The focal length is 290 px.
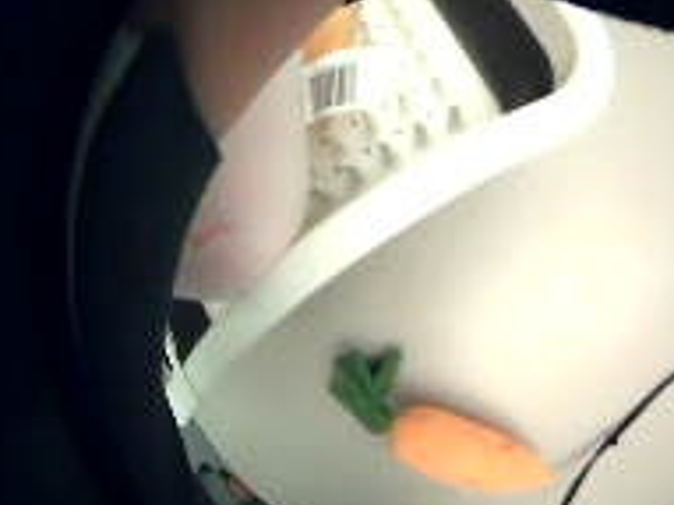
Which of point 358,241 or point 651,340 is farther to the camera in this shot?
point 651,340

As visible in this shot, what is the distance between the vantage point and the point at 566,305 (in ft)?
0.615

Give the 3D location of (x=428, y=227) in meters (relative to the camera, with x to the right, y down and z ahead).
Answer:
(0.074, -0.020, 0.228)

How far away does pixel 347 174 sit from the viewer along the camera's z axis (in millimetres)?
216

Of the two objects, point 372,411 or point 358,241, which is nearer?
point 358,241

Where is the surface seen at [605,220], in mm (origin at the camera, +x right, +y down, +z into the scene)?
(225, -25, 170)

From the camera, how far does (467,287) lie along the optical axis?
0.219 m

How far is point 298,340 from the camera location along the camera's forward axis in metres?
0.279

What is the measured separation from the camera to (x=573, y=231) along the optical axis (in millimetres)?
183

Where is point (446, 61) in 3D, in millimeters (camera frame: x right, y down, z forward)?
(65, -143, 180)

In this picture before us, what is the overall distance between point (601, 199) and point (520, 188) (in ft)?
0.265

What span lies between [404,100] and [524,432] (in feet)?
1.018

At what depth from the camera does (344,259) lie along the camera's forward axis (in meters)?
0.108

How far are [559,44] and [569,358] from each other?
10.02 inches

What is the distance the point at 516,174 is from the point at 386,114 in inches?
4.74

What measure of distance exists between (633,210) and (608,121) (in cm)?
9.5

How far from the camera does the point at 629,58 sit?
0.143 m

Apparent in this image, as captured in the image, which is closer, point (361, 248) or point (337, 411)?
point (361, 248)

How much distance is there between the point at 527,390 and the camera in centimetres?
20.4

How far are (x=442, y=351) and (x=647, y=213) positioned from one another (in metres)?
0.239

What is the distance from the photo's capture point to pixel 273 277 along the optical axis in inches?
4.77
